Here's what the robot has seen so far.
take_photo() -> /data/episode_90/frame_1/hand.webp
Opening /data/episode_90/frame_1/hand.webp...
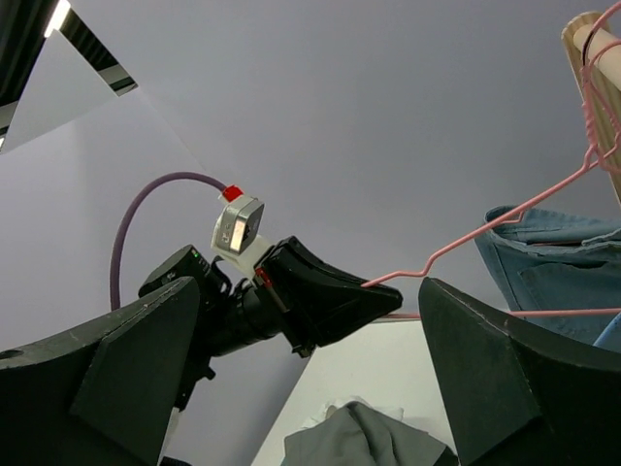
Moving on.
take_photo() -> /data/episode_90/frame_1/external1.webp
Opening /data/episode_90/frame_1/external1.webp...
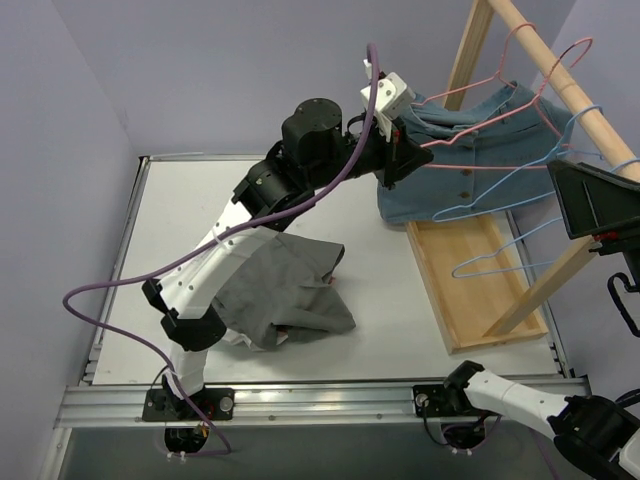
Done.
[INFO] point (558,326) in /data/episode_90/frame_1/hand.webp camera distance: 56.0 centimeters
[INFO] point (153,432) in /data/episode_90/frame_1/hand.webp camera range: 10.9 centimeters
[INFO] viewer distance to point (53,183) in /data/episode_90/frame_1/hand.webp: 87.5 centimeters
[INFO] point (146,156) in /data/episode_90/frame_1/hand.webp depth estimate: 104.4 centimeters
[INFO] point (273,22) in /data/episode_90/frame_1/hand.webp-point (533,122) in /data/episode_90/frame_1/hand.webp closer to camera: point (533,122) in /data/episode_90/frame_1/hand.webp
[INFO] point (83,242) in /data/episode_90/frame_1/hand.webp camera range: 89.4 centimeters
